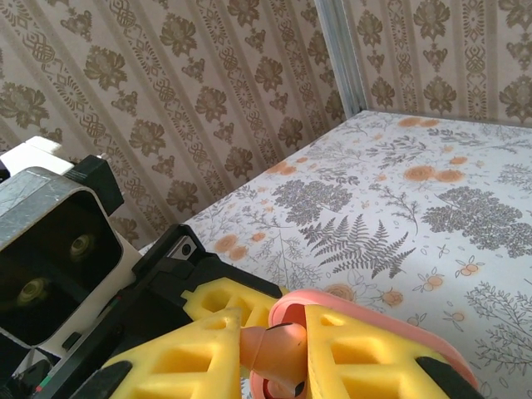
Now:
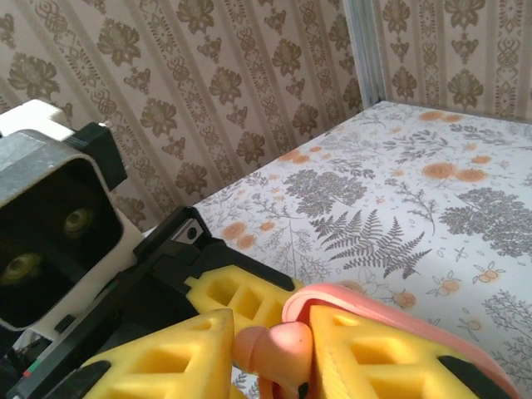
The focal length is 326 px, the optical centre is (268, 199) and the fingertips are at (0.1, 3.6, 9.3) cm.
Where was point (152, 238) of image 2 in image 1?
[149, 256]
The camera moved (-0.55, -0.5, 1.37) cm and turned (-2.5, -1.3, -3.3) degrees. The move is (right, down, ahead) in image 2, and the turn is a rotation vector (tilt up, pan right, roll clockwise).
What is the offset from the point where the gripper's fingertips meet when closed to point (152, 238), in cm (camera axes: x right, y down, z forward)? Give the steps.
Match in image 1: (149, 256)
Lens distortion: small
Without the rotation = (149, 256) rotated by (2.5, 1.3, 3.3) degrees = (155, 234)
Parallax in y = 234 − 238 = -4 px, too small to triangulate
Depth by eye ≈ 14.7 cm
Right of the camera = (x − centre x) × depth ÷ focal length = (152 − 268) × 14.7 ÷ 326 = -5.2 cm
Down from the camera = (y − centre y) × depth ÷ focal length = (238 − 199) × 14.7 ÷ 326 = 1.8 cm
From the fingertips = (right, down, depth) − fingertips = (-5.2, 1.8, 14.7) − (0.1, 3.6, 9.3) = (-5.3, -1.8, 5.4) cm
Would closing now pinch that exact spot? no
